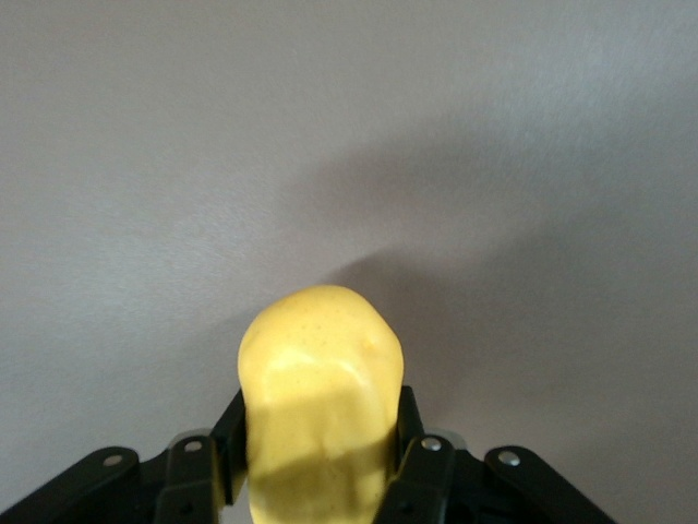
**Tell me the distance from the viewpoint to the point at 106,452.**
10.8 cm.

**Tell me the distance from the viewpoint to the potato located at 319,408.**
12.5 cm.

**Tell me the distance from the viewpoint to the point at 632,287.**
19.3 cm.

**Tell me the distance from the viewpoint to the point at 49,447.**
20.7 cm.

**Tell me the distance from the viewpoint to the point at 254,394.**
13.0 cm.

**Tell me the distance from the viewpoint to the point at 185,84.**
18.7 cm.

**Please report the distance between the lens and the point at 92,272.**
19.7 cm.

